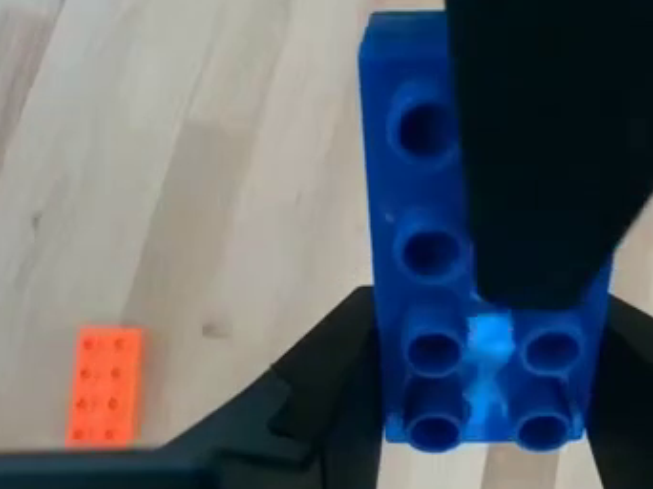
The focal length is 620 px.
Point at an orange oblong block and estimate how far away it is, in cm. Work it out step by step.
Pixel: (104, 398)
Edge pixels: (73, 385), (138, 389)
Apparent size = √((138 - 73)² + (389 - 385)²) = 65 px
Physical size ≈ 3.4 cm
Distance = focal length × physical size / apparent size = 620 × 3.4 / 65 = 32.4 cm
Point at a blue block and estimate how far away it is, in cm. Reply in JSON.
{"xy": [485, 363], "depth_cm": 8.9}
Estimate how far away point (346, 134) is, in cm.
41.4
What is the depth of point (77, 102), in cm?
38.7
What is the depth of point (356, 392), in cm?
7.5
